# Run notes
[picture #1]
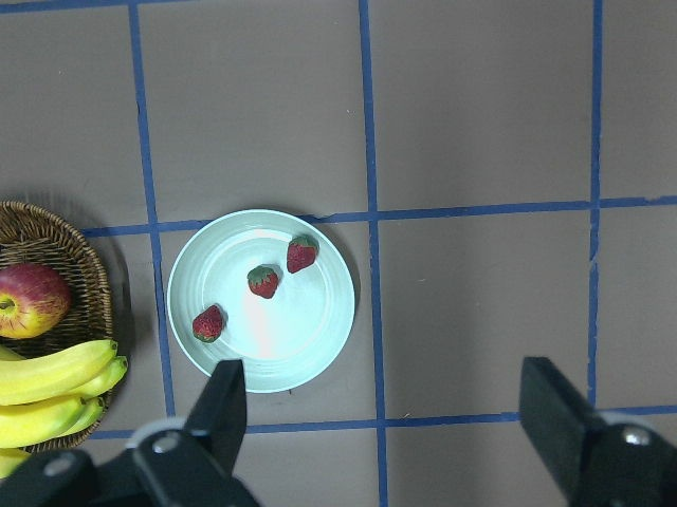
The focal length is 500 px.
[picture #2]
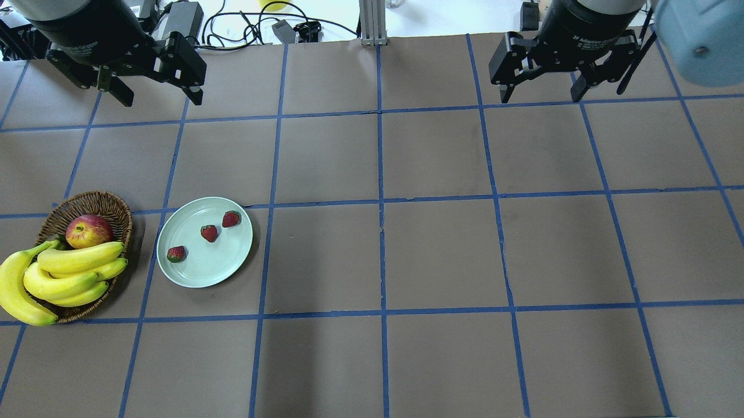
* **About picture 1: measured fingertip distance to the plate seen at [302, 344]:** 39.6 cm
